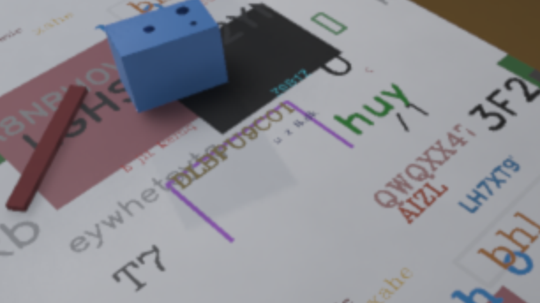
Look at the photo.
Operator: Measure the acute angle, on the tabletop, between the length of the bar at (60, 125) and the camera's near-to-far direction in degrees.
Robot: 15 deg.
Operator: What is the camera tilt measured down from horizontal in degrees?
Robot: 47 deg.
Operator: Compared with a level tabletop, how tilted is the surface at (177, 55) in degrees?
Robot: 90 deg.
